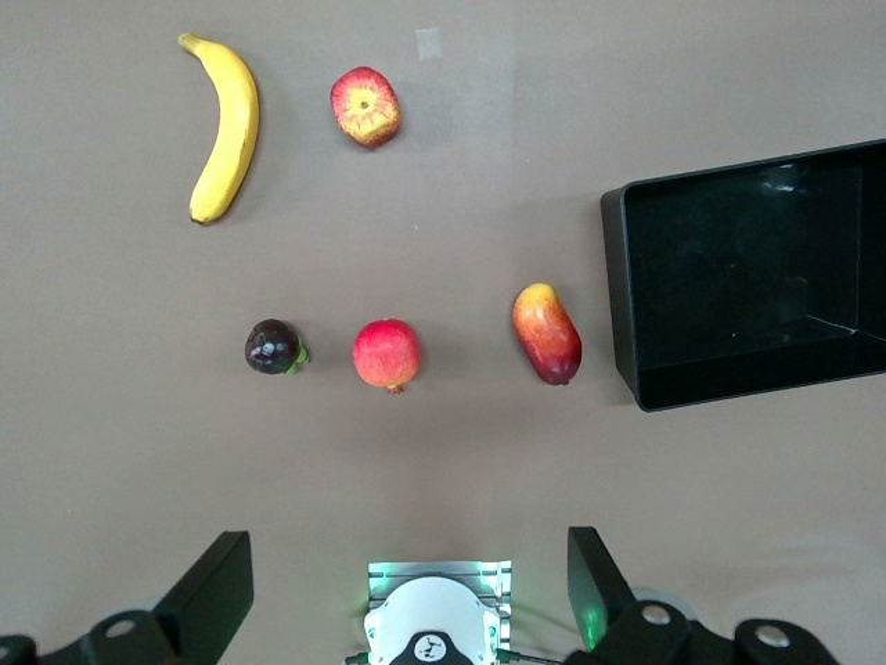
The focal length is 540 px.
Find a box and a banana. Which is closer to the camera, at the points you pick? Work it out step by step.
Box: pixel (745, 269), depth ≈ 63.1 cm
Banana: pixel (229, 160), depth ≈ 56.1 cm
Compare the depths: 56.1 < 63.1
Closer: banana
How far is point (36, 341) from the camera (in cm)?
63.9
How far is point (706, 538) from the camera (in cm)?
72.6
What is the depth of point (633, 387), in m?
0.582
